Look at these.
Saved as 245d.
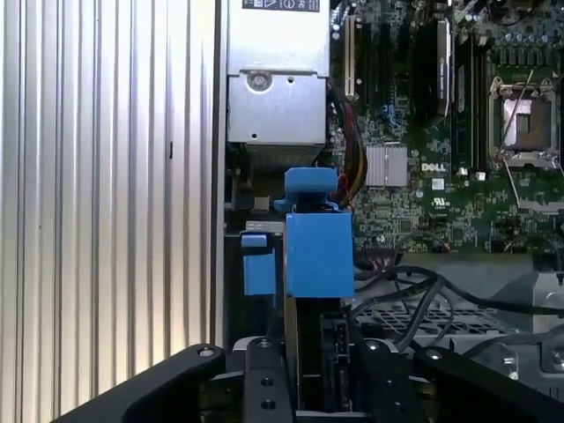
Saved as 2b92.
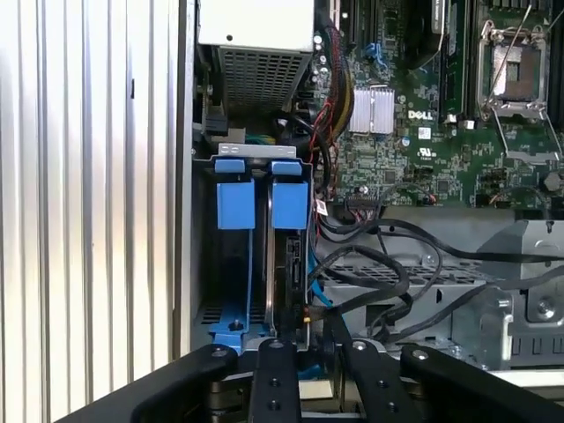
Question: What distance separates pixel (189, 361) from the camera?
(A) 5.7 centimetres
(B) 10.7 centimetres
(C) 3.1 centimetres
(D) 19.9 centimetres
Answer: (B)

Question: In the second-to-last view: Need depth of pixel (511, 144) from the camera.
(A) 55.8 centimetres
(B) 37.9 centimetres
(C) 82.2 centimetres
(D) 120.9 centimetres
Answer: (B)

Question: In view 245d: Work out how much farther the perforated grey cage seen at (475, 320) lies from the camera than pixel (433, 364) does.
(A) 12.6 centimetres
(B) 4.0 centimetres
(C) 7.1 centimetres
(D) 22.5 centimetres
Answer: (D)

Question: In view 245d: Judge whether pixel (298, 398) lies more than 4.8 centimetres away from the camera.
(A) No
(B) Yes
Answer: (B)

